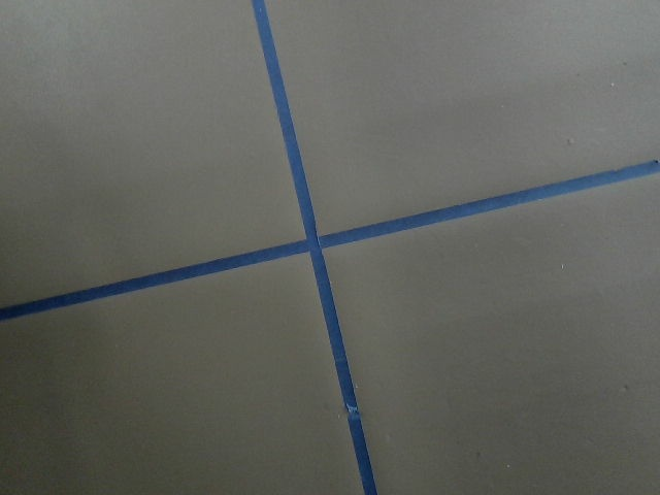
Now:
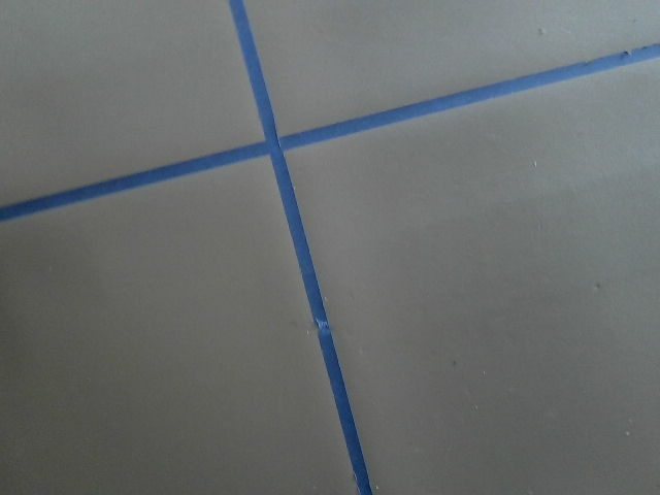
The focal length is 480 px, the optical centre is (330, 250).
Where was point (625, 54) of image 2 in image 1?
[655, 162]
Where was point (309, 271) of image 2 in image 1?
[342, 359]
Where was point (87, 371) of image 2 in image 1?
[141, 438]
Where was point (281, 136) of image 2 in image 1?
[320, 235]
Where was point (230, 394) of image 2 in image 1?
[265, 469]
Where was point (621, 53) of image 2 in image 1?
[651, 161]
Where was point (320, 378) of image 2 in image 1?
[348, 461]
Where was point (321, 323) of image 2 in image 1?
[351, 408]
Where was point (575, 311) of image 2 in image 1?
[602, 412]
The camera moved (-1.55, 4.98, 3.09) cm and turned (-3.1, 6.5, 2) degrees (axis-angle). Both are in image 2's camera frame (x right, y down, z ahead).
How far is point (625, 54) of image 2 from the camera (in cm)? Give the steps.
In image 1: (655, 162)
Lens distortion: small
With the camera's turn undone = (655, 162) rotated by (3.1, -6.5, -2) degrees = (581, 132)
Disparity in y = 132 − 54 = 78 px
Pixels from centre = 132 − 250 = -118 px
Depth = (focal length × move down − pixels from centre × move ahead) ÷ disparity = (480 × 4.98 − (-118) × 3.09) ÷ 78 = (2390.4 − (-364.62)) ÷ 78 = 2755.02 ÷ 78 = 35.3 cm
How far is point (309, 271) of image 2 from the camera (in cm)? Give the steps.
In image 1: (342, 359)
Lens distortion: small
With the camera's turn undone = (342, 359) rotated by (3.1, -6.5, -2) degrees = (291, 333)
Disparity in y = 333 − 271 = 62 px
Pixels from centre = 333 − 250 = 83 px
Depth = (focal length × move down − pixels from centre × move ahead) ÷ disparity = (480 × 4.98 − 83 × 3.09) ÷ 62 = (2390.4 − 256.47) ÷ 62 = 2133.93 ÷ 62 = 34.4 cm
